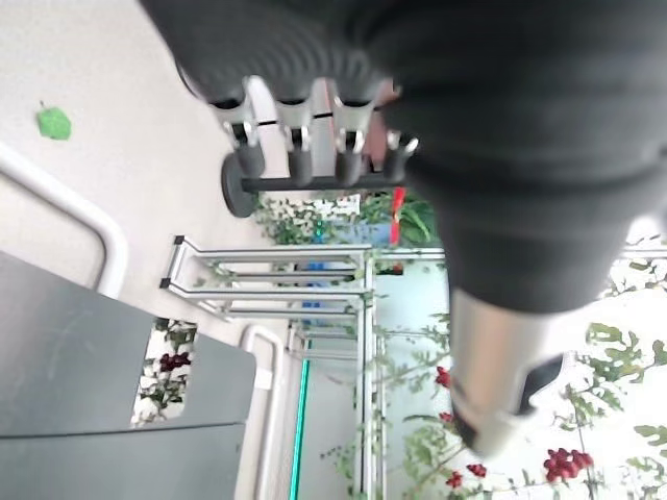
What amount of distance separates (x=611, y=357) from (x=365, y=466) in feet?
2.748

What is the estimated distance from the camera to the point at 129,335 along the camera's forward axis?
0.394 m

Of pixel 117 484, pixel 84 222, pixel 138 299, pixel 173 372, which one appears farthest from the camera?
pixel 138 299

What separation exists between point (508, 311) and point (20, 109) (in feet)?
3.276

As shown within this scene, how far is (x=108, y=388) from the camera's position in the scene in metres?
0.365

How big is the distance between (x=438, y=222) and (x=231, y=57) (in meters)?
0.068

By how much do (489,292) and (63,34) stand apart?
3.717 ft

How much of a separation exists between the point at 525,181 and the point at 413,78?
1.13 inches

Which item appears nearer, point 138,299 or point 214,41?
point 214,41

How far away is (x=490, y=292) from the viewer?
79mm

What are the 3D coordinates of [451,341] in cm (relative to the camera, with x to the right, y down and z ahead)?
(3.4, 2.2, 10.1)

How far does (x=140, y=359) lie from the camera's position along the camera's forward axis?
16.16 inches

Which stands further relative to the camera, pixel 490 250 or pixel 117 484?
pixel 117 484

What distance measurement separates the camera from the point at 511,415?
98mm

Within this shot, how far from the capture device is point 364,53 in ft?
0.244

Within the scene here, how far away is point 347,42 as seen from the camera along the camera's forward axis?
7.4cm

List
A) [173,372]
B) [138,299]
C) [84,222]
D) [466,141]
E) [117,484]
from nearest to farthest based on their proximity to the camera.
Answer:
1. [466,141]
2. [117,484]
3. [173,372]
4. [84,222]
5. [138,299]

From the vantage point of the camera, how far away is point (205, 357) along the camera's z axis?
0.552m

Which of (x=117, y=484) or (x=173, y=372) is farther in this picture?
(x=173, y=372)

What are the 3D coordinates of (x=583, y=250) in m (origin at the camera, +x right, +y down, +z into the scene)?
(0.047, -0.004, 0.066)

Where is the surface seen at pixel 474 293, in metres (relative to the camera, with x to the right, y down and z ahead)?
(0.033, 0.006, 0.082)

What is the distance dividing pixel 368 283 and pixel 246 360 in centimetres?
46.5

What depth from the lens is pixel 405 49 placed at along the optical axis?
61 millimetres
